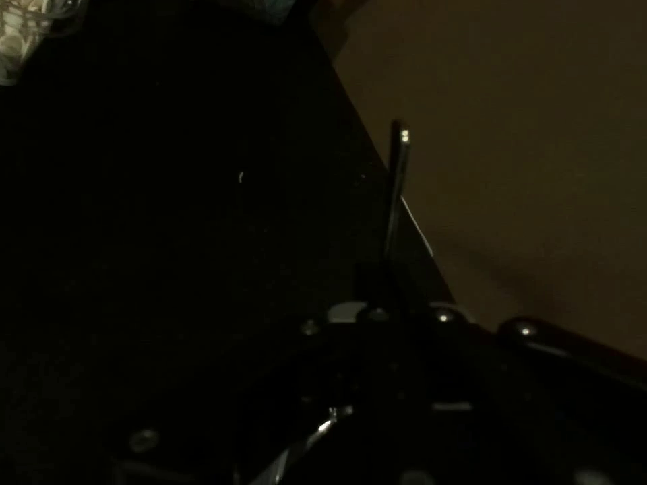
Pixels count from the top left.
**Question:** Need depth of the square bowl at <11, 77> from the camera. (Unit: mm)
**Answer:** Approx. 288 mm

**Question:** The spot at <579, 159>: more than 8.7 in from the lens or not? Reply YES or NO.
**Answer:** YES

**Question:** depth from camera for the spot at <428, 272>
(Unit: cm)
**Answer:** Approx. 48.9 cm

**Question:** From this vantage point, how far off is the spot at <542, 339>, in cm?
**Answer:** Approx. 12.0 cm

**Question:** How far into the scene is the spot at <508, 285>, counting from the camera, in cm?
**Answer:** Approx. 46.0 cm

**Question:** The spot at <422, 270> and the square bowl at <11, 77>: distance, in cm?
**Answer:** Approx. 36.9 cm

